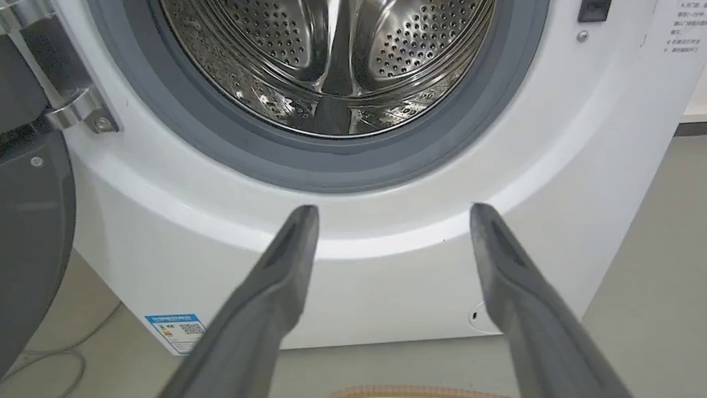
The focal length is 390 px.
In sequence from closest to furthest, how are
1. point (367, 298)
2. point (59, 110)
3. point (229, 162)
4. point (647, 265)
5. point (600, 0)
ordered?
point (600, 0) < point (59, 110) < point (229, 162) < point (367, 298) < point (647, 265)

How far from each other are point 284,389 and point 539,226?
1.398 ft

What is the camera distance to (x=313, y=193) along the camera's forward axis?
1.330 feet

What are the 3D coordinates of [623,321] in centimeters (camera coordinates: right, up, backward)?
(42.8, -19.8, -55.9)

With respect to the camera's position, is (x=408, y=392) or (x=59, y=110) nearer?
(x=59, y=110)

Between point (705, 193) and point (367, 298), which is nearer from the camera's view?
point (367, 298)

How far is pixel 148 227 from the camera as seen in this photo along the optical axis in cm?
41.8

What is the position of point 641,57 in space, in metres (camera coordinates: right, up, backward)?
(0.221, 0.110, -0.266)

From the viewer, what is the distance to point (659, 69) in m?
0.270

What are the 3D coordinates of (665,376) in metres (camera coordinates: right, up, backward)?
(0.443, -0.256, -0.488)

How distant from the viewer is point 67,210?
34.5cm

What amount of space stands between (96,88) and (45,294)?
182 millimetres

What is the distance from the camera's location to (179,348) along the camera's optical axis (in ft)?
1.937

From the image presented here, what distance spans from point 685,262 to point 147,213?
83.6 cm

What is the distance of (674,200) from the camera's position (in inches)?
28.53

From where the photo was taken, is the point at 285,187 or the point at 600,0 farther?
the point at 285,187

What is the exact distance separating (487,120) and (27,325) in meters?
0.437

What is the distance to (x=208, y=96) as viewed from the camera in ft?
1.327

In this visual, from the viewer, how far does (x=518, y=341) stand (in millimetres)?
69

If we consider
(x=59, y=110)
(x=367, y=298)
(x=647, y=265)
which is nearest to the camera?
(x=59, y=110)

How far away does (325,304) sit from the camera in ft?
1.638

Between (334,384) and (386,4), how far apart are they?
0.600m

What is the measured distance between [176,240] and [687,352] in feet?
2.340
